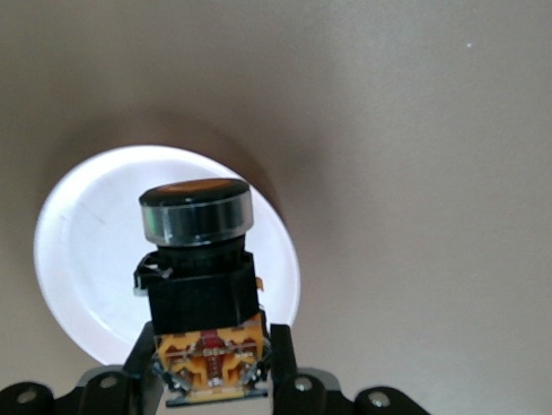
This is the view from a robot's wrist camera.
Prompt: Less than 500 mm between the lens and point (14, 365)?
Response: Yes.

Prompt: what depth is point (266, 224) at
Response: Approximately 286 mm.

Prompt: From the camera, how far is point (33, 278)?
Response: Somewhere near 329 mm.

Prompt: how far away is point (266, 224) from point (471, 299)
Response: roughly 149 mm

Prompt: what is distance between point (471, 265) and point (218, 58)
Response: 211 mm or so.

